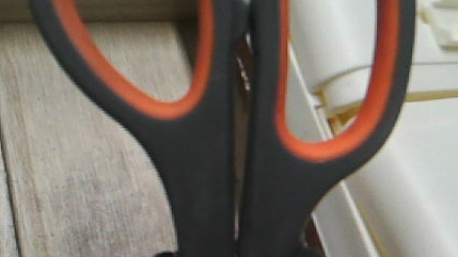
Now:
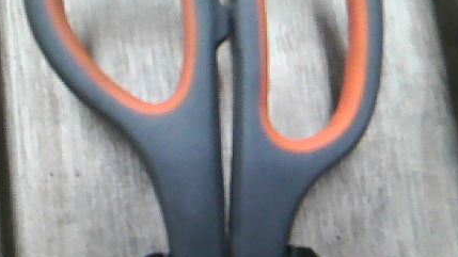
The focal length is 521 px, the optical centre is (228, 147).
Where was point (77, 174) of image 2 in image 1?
[53, 233]
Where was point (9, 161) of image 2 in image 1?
[18, 230]
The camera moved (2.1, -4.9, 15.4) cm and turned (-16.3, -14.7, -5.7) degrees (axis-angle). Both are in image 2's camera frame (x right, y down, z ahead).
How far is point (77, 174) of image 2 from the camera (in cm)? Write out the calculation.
In image 1: (53, 233)
Lens distortion: small
Without the rotation = (53, 233) rotated by (16.3, 14.7, 5.7) degrees = (194, 72)
Disparity in x = 194 - 77 = 117 px
Pixels from centre = 194 - 228 = -34 px
Depth = (focal length × move right - pixels from centre × move ahead) / disparity = (521 × 2.1 - (-34) × 15.4) / 117 = (1094.1 - (-523.6)) / 117 = 1617.7 / 117 = 13.8 cm
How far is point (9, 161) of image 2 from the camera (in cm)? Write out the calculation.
In image 1: (18, 230)
Lens distortion: small
Without the rotation = (18, 230) rotated by (16.3, 14.7, 5.7) degrees = (163, 66)
Disparity in x = 163 - 9 = 154 px
Pixels from centre = 163 - 228 = -65 px
Depth = (focal length × move right - pixels from centre × move ahead) / disparity = (521 × 2.1 - (-65) × 15.4) / 154 = (1094.1 - (-1001)) / 154 = 2095.1 / 154 = 13.6 cm
